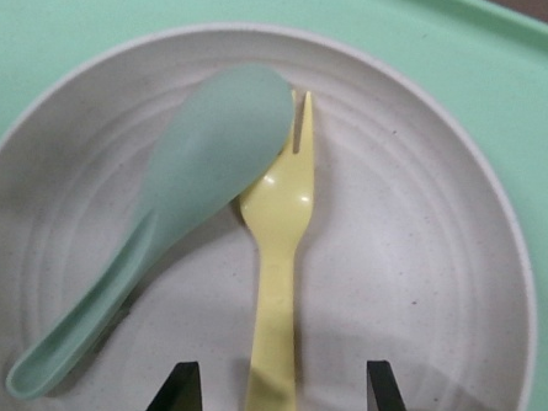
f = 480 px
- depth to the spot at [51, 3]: 0.195 metres
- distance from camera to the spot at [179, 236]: 0.173 metres
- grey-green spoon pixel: [189, 185]
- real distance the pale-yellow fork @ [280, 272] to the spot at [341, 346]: 0.038 metres
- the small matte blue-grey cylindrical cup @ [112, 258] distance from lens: Not found
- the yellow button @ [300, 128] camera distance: Not visible
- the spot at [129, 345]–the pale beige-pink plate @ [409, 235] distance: 0.116 metres
